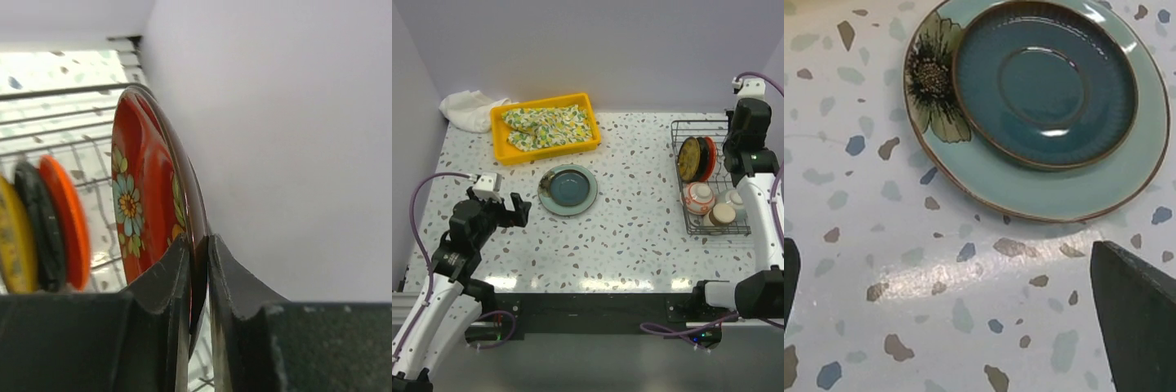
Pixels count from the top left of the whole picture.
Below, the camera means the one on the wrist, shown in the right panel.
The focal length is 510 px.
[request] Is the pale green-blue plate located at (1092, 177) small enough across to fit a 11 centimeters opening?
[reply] no
